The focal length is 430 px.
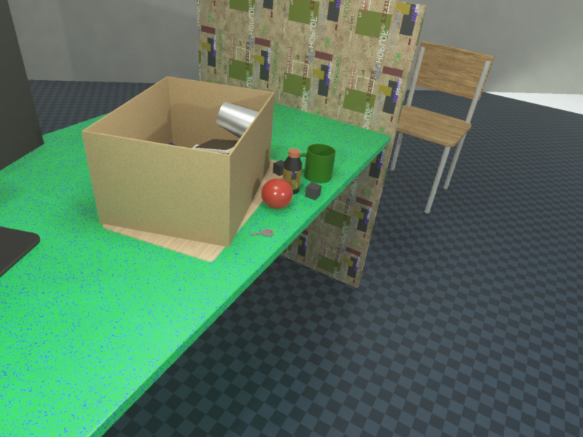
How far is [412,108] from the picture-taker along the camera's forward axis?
105.80 inches

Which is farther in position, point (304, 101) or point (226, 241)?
point (304, 101)

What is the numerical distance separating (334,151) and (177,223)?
50.2 cm

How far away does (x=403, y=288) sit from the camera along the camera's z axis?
1.983 meters

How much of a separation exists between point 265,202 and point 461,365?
1.116 meters

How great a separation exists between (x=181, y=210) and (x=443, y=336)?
4.325 feet

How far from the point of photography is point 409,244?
2.272 meters

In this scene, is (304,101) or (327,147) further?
(304,101)

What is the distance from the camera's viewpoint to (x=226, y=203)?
0.864 m

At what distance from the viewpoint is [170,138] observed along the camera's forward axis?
4.074ft

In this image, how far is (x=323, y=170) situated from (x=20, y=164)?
81.3 centimetres

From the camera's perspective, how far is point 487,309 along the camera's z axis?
1917 mm

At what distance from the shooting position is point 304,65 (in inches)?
62.05

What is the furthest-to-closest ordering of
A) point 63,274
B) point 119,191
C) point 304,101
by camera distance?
point 304,101 → point 119,191 → point 63,274

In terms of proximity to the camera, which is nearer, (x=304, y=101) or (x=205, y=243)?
(x=205, y=243)

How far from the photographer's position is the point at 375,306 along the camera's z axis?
6.131 feet

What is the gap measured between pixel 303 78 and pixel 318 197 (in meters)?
0.665

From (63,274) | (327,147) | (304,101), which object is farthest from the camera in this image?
(304,101)

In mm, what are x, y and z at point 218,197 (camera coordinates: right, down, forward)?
(-148, -42, 859)

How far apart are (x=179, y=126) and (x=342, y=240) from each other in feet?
3.000

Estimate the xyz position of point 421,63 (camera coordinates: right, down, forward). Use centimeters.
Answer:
(78.5, -93.8, 257.1)

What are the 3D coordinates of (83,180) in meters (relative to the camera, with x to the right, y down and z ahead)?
(-0.537, -0.097, 1.099)

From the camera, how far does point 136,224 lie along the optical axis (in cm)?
93.8
